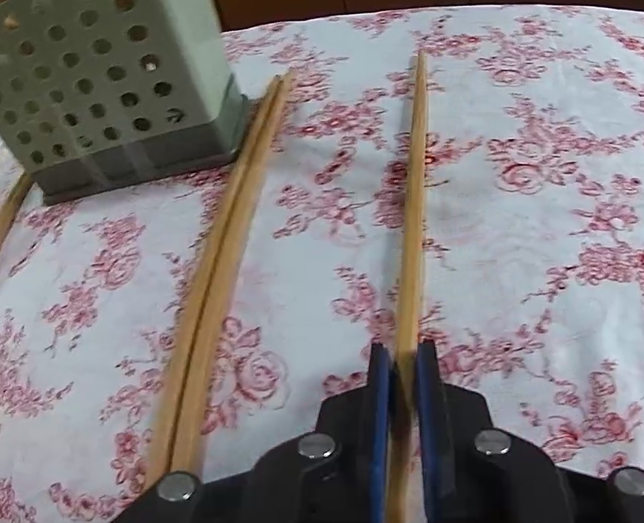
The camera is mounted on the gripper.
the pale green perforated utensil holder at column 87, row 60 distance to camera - 16 cm
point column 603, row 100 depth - 19 cm
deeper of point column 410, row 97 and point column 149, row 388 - Point column 410, row 97
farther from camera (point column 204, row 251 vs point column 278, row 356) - Point column 204, row 251
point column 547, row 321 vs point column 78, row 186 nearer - Point column 547, row 321
